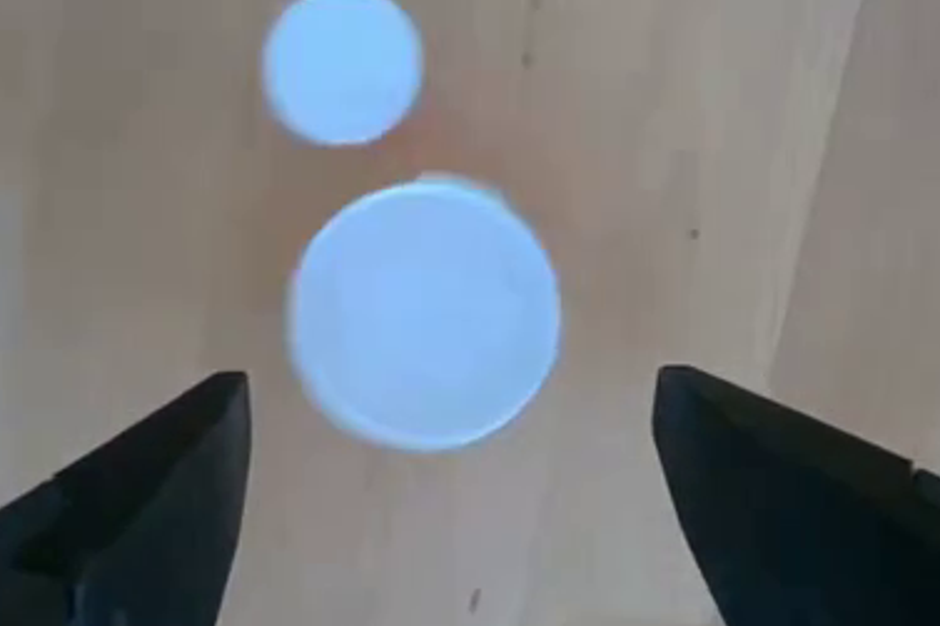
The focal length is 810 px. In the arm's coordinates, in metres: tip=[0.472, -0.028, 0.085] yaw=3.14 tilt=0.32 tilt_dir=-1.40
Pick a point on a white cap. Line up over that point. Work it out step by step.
White cap: at (422, 313)
Spot straight below the gripper: (449, 375)
Gap right in the image ~ -0.004 m
Gap up in the image ~ 0.011 m
Image right, in the arm's axes = (cos(yaw), sin(yaw)) = (cos(3.14), sin(3.14)) = (-1.000, 0.002)
Image up, in the arm's axes = (-sin(yaw), cos(yaw)) = (-0.002, -1.000)
Move = gap right * image right + gap up * image up = -0.004 * (-1.000, 0.002) + 0.011 * (-0.002, -1.000) = (0.004, -0.011) m
New position = tip + move = (0.472, -0.028) + (0.004, -0.011) = (0.476, -0.039) m
Distance to move = sqrt(0.004**2 + (-0.011)**2) = 0.012 m
Lined up before moving (within 0.02 m)? 0.012 < 0.02, so yes
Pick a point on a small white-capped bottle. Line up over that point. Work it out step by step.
Small white-capped bottle: at (342, 66)
Spot straight below the gripper: (449, 375)
Gap right in the image ~ -0.018 m
Gap up in the image ~ 0.053 m
Image right, in the arm's axes = (cos(yaw), sin(yaw)) = (cos(3.14), sin(3.14)) = (-1.000, 0.002)
Image up, in the arm's axes = (-sin(yaw), cos(yaw)) = (-0.002, -1.000)
Move = gap right * image right + gap up * image up = -0.018 * (-1.000, 0.002) + 0.053 * (-0.002, -1.000) = (0.018, -0.053) m
New position = tip + move = (0.472, -0.028) + (0.018, -0.053) = (0.490, -0.081) m
Distance to move = sqrt(0.018**2 + (-0.053)**2) = 0.056 m
Lined up before moving (within 0.02 m)? 0.056 >= 0.02, so no
